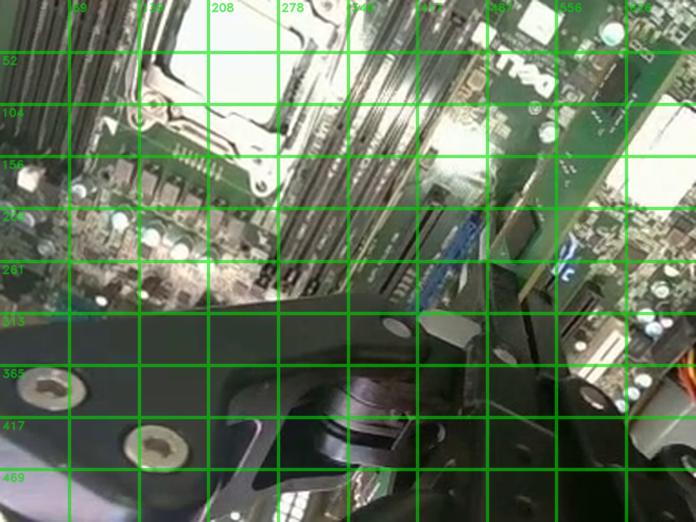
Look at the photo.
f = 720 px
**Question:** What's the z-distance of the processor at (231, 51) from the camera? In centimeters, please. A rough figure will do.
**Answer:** Estimated at 27 cm.

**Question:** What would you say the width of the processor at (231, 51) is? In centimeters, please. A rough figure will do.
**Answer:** About 5 cm.

